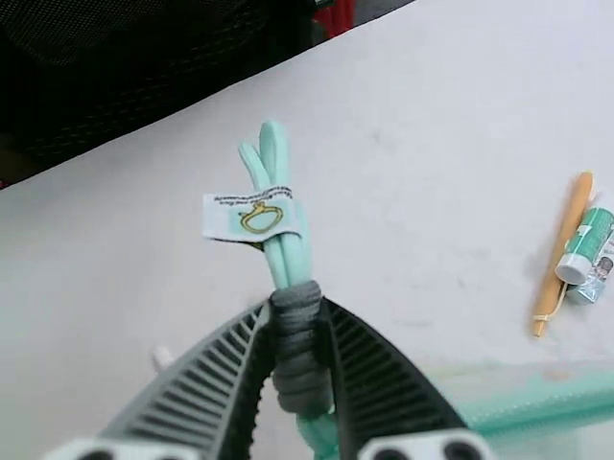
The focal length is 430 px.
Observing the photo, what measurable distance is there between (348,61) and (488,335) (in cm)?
26.7

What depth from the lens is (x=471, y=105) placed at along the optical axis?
38.0 cm

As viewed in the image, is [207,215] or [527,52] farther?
[527,52]

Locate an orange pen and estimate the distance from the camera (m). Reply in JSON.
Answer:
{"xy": [558, 252], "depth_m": 0.324}

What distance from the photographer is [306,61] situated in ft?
1.339

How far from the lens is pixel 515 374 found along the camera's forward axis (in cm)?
30.2

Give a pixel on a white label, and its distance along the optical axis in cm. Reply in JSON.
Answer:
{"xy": [244, 215], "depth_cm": 13.9}

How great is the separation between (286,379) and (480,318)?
228 mm

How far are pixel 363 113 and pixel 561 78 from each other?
0.178 meters

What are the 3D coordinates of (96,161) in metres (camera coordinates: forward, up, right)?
(0.384, 0.062, -0.187)

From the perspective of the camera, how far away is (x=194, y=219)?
1.178ft

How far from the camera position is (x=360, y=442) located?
8.1 cm

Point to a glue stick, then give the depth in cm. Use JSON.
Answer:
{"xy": [587, 252], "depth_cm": 30.4}

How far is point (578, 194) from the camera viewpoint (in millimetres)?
340

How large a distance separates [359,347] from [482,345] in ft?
0.764

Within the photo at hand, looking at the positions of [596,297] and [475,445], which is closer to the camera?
[475,445]

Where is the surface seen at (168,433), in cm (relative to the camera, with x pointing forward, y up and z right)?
(8.1, -3.8, -2.6)

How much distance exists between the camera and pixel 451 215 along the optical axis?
1.136ft

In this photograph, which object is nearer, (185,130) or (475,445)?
(475,445)

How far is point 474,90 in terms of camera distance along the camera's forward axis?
15.15 inches
